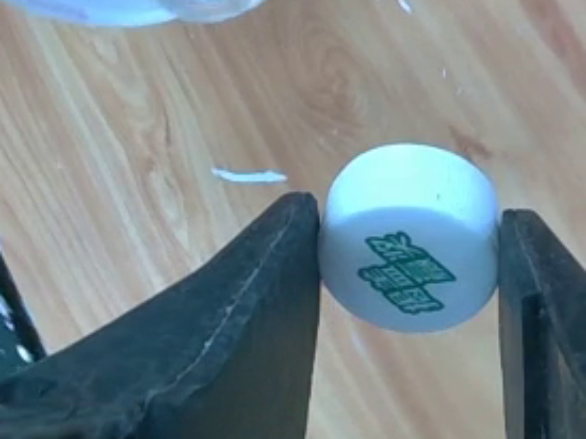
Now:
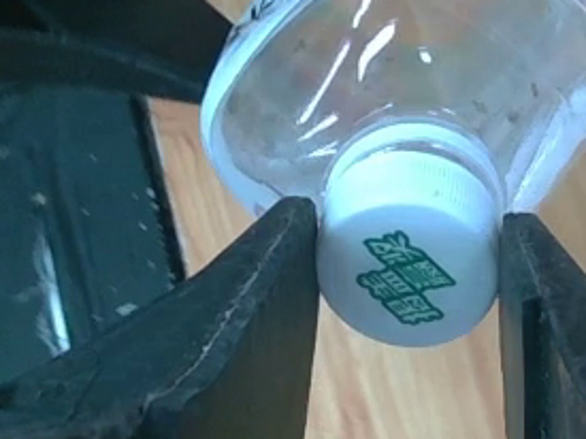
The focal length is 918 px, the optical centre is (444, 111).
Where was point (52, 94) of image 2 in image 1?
out of view
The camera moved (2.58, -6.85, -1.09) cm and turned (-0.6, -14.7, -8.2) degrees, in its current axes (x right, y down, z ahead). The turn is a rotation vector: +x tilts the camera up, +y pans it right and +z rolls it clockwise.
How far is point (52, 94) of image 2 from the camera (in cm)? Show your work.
Same point in image 1: out of view, so can't triangulate
Depth by eye ≈ 49.7 cm
